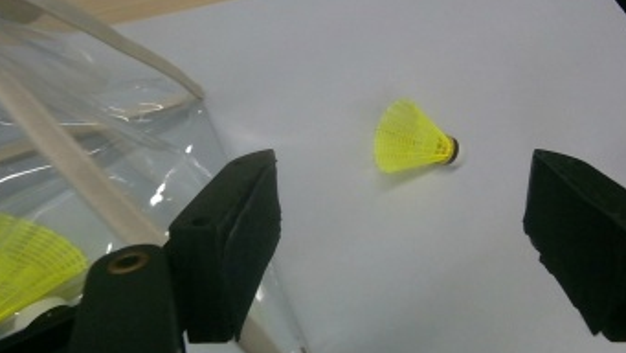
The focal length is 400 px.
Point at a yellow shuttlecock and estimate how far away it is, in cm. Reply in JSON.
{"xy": [413, 146], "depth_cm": 32.6}
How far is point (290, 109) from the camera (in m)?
0.35
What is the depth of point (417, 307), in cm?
31.9
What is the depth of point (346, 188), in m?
0.34
